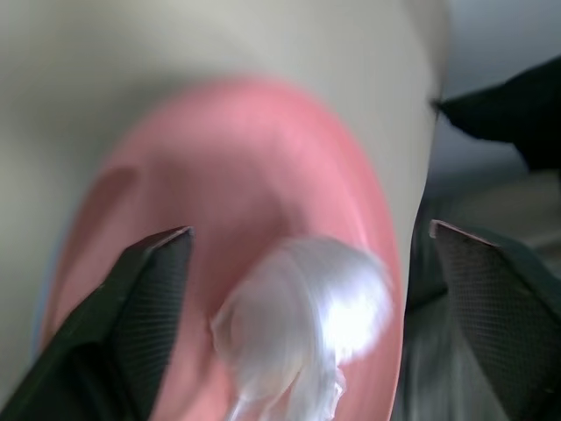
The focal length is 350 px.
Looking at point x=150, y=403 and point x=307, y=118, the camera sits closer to point x=150, y=403.
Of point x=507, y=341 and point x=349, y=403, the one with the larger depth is point x=349, y=403.
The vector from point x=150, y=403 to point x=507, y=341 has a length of 74 mm.
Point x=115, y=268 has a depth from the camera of 69 mm.
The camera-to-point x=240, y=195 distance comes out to 151 mm.
